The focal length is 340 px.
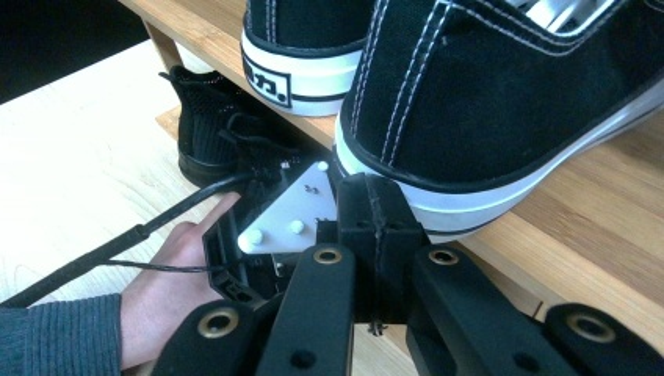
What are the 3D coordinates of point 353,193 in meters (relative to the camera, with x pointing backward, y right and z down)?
(-0.095, 0.006, 0.002)

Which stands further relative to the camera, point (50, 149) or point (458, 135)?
point (50, 149)

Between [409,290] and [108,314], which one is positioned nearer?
[409,290]

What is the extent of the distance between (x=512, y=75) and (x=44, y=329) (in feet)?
0.880

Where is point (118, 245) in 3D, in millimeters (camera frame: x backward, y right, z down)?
(-210, -132, 36)

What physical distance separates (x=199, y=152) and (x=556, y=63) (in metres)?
0.288

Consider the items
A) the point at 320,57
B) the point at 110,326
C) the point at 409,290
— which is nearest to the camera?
the point at 409,290

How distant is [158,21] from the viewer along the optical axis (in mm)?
212

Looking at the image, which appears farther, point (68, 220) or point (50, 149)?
point (50, 149)

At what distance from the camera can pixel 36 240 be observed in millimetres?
331

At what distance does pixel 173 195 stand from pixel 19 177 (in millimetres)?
177

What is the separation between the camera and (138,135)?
1.347 ft

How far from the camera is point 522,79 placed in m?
0.089

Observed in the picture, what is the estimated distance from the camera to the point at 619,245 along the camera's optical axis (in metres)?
0.129

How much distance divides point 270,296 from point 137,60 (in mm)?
458

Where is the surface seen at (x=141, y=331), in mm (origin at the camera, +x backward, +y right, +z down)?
(-216, -121, 92)

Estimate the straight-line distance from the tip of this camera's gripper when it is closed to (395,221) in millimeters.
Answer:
33

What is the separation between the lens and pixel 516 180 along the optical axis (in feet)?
0.367

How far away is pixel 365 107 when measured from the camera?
0.116m

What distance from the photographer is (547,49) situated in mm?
85

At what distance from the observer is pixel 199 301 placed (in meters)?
0.229

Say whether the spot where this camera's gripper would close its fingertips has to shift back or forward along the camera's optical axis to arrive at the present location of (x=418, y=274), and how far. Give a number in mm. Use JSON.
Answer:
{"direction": "back", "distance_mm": 42}

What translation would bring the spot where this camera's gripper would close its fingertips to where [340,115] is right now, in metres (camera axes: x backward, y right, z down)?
(-0.013, -0.005, -0.033)

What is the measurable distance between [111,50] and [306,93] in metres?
0.591

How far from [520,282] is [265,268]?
0.467ft

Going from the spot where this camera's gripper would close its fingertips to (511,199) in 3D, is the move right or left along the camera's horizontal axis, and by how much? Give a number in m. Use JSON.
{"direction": "right", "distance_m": 0.054}

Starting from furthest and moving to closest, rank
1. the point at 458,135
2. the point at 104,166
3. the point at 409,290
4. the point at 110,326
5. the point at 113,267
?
the point at 104,166 > the point at 113,267 > the point at 110,326 > the point at 458,135 > the point at 409,290
